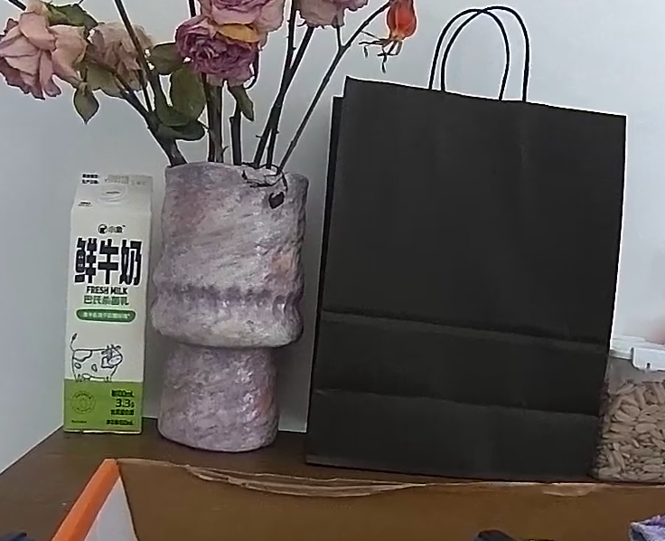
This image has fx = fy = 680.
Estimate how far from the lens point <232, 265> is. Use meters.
0.537 m

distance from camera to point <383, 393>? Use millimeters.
551 mm

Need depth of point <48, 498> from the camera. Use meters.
0.411 m

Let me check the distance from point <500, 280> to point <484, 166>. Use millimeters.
97 mm

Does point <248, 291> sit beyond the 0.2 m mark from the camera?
Yes

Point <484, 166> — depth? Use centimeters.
56.2 cm

